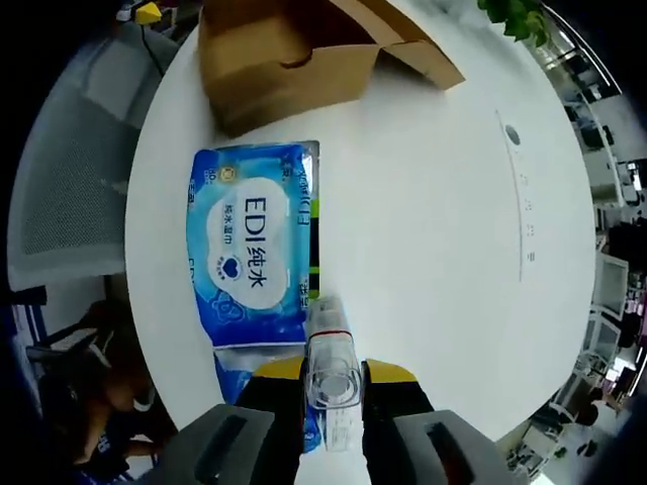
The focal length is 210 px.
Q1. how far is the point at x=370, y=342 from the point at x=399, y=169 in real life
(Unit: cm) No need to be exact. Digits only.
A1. 19

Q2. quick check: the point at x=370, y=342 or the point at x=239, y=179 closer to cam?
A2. point at x=239, y=179

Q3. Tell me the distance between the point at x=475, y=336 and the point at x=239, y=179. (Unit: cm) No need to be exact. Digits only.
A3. 33

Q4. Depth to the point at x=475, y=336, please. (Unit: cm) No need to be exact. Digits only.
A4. 23

